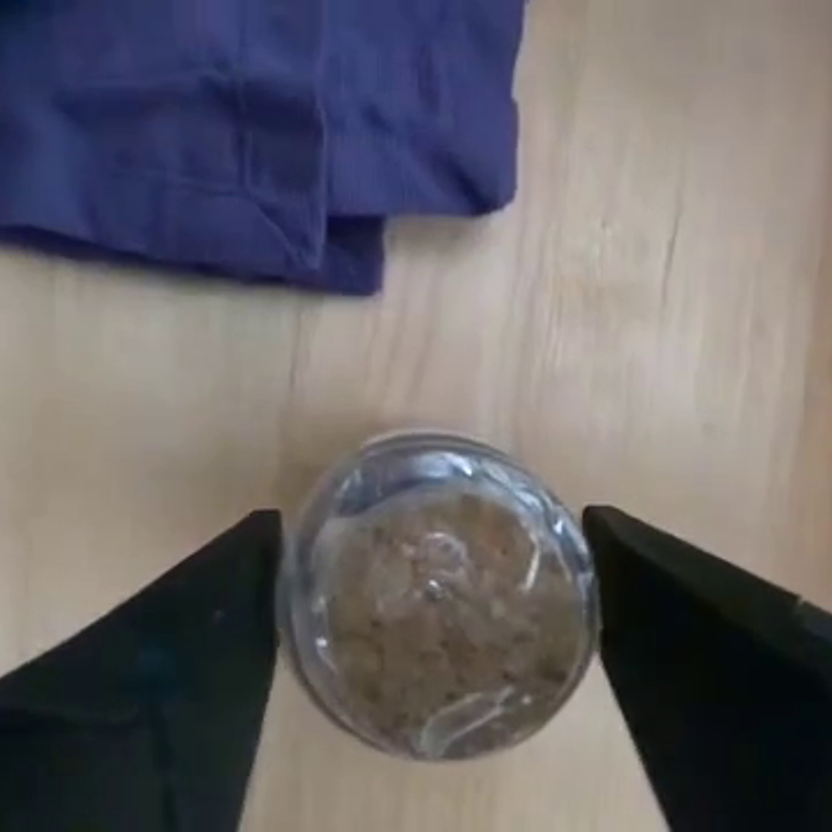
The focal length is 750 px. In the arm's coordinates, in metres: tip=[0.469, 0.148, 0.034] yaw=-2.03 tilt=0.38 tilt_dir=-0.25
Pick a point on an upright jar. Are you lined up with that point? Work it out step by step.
Upright jar: at (433, 595)
Spot straight below the gripper: (430, 546)
Gap right in the picture ≈ 0.000 m
Gap up in the picture ≈ -0.003 m
Picture right, in the arm's axes = (cos(yaw), sin(yaw)) = (cos(-2.03), sin(-2.03)) = (-0.443, -0.896)
Picture up, in the arm's axes = (-sin(yaw), cos(yaw)) = (0.896, -0.443)
Move = gap right × picture right + gap up × picture up = 0.000 × (-0.443, -0.896) + (-0.003) × (0.896, -0.443) = (-0.003, 0.001) m
Goal = tip + move = (0.469, 0.148) + (-0.003, 0.001) = (0.466, 0.149) m
Distance to move = √((-0.003)² + 0.001²) = 0.003 m
Lined up (within 0.02 m)? 0.003 < 0.02, so yes
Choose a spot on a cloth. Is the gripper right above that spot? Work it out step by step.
Cloth: at (130, 116)
Spot straight below the gripper: (430, 546)
Gap right in the picture ≈ -0.052 m
Gap up in the picture ≈ 0.070 m
Picture right, in the arm's axes = (cos(yaw), sin(yaw)) = (cos(-2.03), sin(-2.03)) = (-0.443, -0.896)
Picture up, in the arm's axes = (-sin(yaw), cos(yaw)) = (0.896, -0.443)
Move = gap right × picture right + gap up × picture up = -0.052 × (-0.443, -0.896) + 0.070 × (0.896, -0.443) = (0.086, 0.016) m
Goal = tip + move = (0.469, 0.148) + (0.086, 0.016) = (0.555, 0.164) m
Distance to move = √(0.086² + 0.016²) = 0.087 m
Lined up (within 0.02 m)? 0.087 ≥ 0.02, so no
